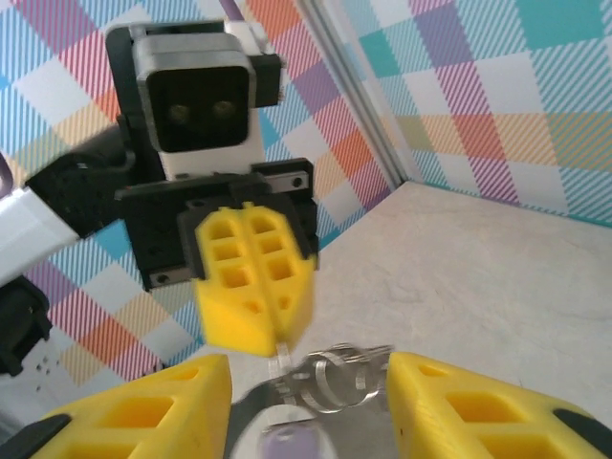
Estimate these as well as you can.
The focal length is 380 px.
- Is it the case that the point at (x=392, y=243) lies farther from the camera than the point at (x=140, y=229)? (yes/no)
= yes
- In this picture, how far from the camera is the point at (x=179, y=307) (m)?
= 0.846
- I'd like the distance from the camera to the point at (x=242, y=176). Answer in m.
= 0.188
- in the picture how much farther away the point at (x=218, y=349) is than the point at (x=145, y=172)
Answer in m.
= 0.524
- Guess how far the point at (x=472, y=120) is from the lens. Answer in m.
= 0.623
- How far is the point at (x=179, y=307) located from the point at (x=392, y=243) (m)?
= 0.490
- Between the point at (x=218, y=349) and the point at (x=242, y=176), how far is it (m)?
= 0.671
